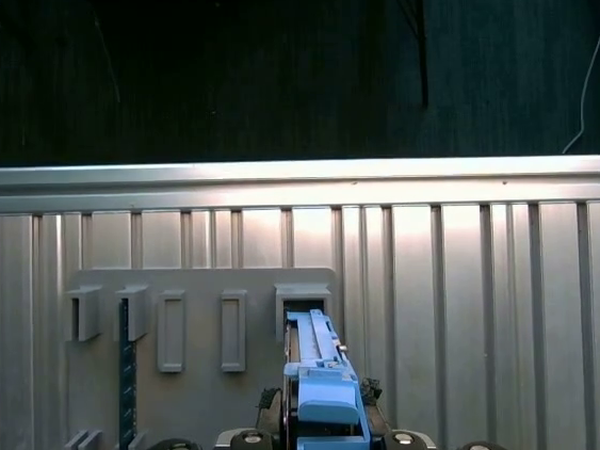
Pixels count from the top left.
Query: Can you tell how far point (483, 30) is from the camera? (in inches) Just the number.
Result: 45.8
Query: How far is it from point (7, 103) over to point (73, 0)? (in inches) Just the number.
Result: 13.1
Query: Which one is closer to the lens, point (291, 174) or point (521, 154), in this image?
Result: point (291, 174)
Query: Range to point (73, 0)? (in inches) Just the number.
Result: 44.4
Query: Work out how far point (291, 174) is from point (206, 91). (in inches) Just the number.
Result: 34.9
